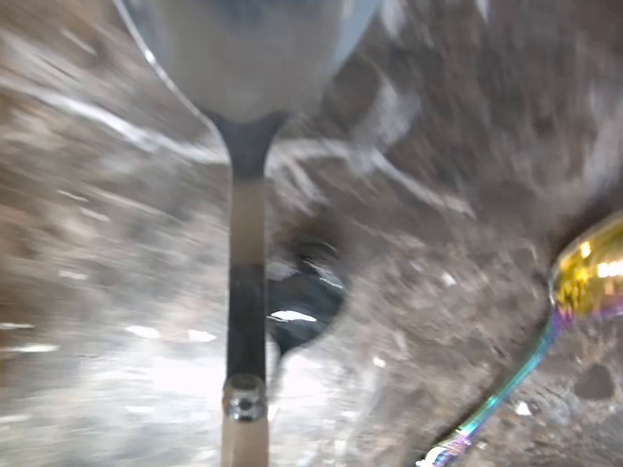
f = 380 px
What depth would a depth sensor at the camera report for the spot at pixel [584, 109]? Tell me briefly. The spot at pixel [584, 109] lies at roughly 172 mm from the camera.
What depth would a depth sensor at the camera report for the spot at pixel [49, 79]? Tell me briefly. The spot at pixel [49, 79] lies at roughly 153 mm from the camera.
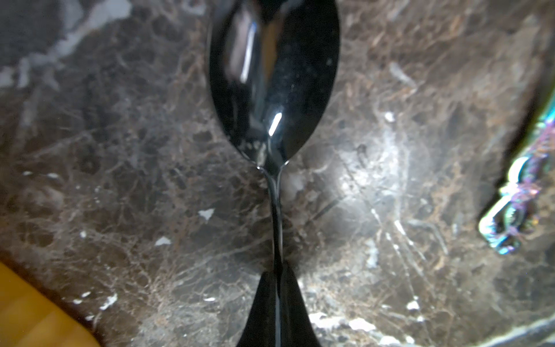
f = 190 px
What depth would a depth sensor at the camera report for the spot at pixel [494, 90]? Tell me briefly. The spot at pixel [494, 90] lies at roughly 66 mm from the camera.
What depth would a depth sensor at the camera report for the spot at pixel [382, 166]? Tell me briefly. The spot at pixel [382, 166] lies at roughly 76 mm from the camera.
